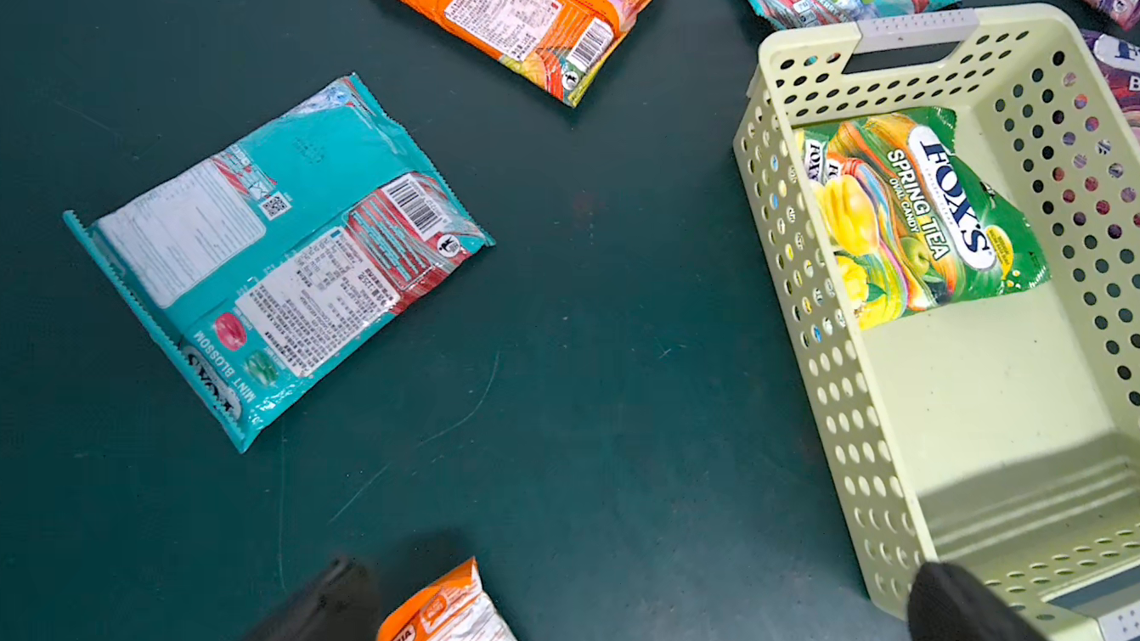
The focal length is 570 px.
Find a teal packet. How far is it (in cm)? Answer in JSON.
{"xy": [276, 251], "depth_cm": 28.6}
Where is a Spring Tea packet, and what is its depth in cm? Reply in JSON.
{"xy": [934, 240], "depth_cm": 34.4}
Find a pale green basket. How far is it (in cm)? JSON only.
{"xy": [1058, 439], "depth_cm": 33.9}
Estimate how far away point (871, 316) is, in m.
0.33
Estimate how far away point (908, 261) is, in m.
0.34
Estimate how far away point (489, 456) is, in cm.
29.2
